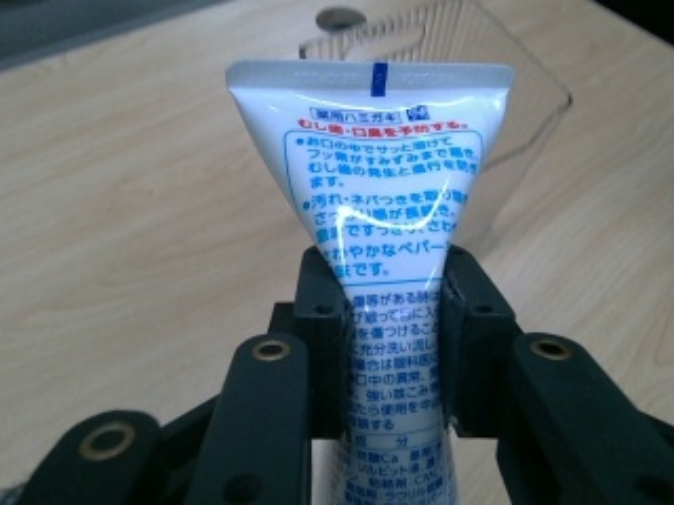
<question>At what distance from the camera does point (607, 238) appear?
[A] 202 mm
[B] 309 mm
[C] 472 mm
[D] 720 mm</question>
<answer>B</answer>
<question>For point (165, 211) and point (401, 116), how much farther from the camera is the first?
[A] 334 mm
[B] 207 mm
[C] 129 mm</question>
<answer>B</answer>
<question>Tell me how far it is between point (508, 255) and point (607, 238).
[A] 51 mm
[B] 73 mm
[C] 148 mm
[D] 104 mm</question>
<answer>B</answer>
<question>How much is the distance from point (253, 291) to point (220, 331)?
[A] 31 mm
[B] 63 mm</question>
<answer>A</answer>
